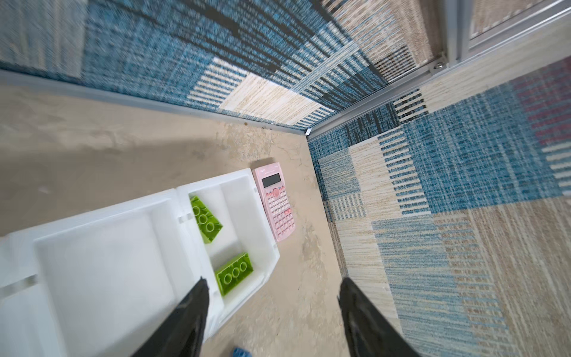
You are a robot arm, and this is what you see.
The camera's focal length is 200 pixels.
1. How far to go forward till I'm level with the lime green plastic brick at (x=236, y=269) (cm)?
Around 15.9 cm forward.
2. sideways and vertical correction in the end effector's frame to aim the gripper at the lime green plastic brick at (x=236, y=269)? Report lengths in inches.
The sideways and vertical offset from the gripper's axis to the lime green plastic brick at (x=236, y=269) is 2.2 in to the left and 7.3 in down.
